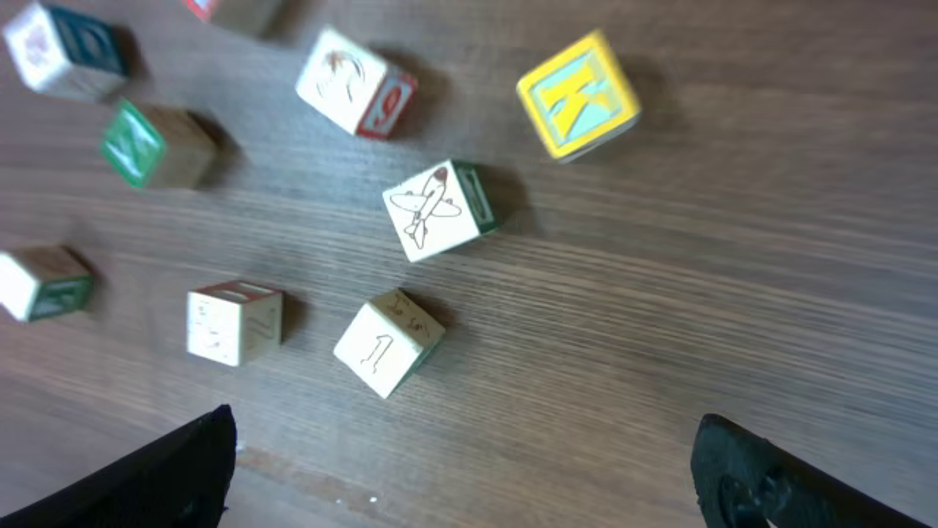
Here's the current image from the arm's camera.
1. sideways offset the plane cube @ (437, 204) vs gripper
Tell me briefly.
1.1 cm to the left, more or less.
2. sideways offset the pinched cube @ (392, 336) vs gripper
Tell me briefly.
3.0 cm to the left, more or less.
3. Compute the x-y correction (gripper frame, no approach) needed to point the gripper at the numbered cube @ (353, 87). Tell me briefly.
Move 4.3 cm to the left and 5.7 cm up.
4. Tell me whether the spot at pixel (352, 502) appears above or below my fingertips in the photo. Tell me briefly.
The spot at pixel (352, 502) appears below the fingertips in the photo.
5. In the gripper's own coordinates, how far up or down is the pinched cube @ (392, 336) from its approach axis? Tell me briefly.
Move 3.7 cm down.
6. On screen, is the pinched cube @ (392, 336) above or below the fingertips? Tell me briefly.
In the image, the pinched cube @ (392, 336) is above the fingertips.
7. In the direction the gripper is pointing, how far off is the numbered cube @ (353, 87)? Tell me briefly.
Estimated 12.0 cm.
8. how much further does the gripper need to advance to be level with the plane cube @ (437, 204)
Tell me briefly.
It's 9.8 cm.
